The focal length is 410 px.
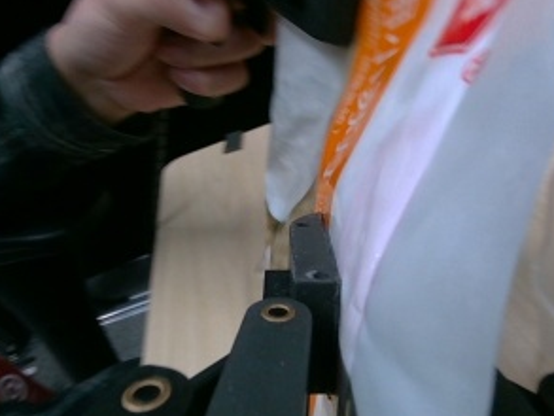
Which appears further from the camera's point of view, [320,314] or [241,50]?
[241,50]

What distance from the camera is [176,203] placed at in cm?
40.2

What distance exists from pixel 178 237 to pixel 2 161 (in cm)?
13.8

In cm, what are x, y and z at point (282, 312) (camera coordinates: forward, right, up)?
(7.3, 0.1, -1.9)

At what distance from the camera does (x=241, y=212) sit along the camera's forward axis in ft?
1.170

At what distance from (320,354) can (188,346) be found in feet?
0.655

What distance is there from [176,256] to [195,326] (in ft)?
0.266

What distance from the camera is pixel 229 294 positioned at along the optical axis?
0.932 ft

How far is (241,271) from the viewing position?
0.979 ft

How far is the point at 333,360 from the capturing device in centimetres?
7.8

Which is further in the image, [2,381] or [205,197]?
[2,381]

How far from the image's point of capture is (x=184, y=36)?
19.6cm

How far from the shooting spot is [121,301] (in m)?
1.207

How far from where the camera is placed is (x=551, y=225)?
16.5 cm

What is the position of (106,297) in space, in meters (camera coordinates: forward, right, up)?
(1.194, -0.494, -0.262)

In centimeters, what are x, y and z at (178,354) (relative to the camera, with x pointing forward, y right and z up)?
(25.6, -6.1, -9.2)

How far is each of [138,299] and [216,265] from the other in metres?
0.979

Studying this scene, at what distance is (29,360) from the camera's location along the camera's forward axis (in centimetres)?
119.5

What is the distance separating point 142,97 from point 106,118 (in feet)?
0.122

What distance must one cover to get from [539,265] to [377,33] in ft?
0.422

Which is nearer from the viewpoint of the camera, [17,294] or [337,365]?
[337,365]

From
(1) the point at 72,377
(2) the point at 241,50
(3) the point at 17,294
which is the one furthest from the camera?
(1) the point at 72,377

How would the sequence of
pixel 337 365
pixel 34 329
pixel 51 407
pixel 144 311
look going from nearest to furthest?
pixel 337 365 < pixel 51 407 < pixel 34 329 < pixel 144 311
